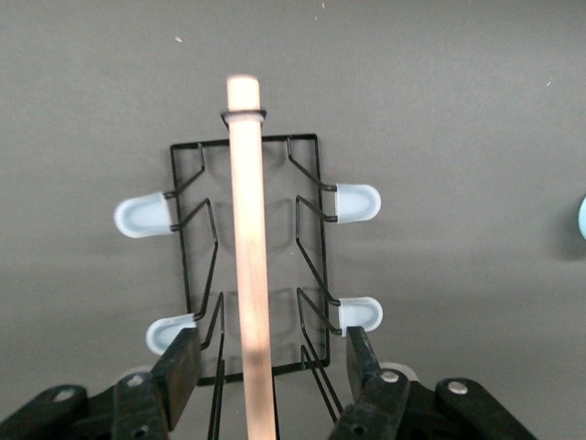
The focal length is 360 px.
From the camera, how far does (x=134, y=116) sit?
310 mm

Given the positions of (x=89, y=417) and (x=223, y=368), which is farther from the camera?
(x=223, y=368)

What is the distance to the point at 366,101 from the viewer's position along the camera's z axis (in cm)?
33.6

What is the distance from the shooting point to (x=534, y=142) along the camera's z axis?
0.37 metres

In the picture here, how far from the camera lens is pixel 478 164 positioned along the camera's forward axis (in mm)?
361

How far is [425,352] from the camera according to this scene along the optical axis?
380mm

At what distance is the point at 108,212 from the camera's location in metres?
0.32

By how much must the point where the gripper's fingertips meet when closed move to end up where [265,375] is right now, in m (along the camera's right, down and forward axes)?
(-0.004, 0.011, 0.007)

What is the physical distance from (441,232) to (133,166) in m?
0.31

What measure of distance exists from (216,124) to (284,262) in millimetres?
144

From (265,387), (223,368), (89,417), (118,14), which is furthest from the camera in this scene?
(223,368)

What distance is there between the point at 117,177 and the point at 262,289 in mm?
220

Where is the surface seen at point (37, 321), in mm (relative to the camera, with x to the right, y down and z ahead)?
(-236, 89, 321)

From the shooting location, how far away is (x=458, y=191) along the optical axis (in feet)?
1.19

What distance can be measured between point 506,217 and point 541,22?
19.6cm

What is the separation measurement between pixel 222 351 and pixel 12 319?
0.627 feet

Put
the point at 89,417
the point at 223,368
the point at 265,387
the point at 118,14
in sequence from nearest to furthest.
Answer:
1. the point at 89,417
2. the point at 265,387
3. the point at 118,14
4. the point at 223,368

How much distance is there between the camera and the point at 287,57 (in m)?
0.32

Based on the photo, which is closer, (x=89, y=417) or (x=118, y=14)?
(x=89, y=417)

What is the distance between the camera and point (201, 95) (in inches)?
12.41

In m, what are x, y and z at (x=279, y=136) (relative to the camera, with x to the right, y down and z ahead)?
(-0.015, -0.081, 0.328)

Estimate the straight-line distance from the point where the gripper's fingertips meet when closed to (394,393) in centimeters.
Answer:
7.4

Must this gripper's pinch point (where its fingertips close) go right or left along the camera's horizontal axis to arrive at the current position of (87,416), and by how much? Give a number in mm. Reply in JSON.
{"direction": "left", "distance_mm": 51}

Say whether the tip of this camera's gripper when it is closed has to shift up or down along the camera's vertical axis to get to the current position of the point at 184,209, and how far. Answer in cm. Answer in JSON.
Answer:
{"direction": "up", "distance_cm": 7.6}

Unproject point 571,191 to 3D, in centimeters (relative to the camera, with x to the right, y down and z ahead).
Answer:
(29.8, -3.5, 38.0)

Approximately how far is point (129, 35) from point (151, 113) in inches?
2.60
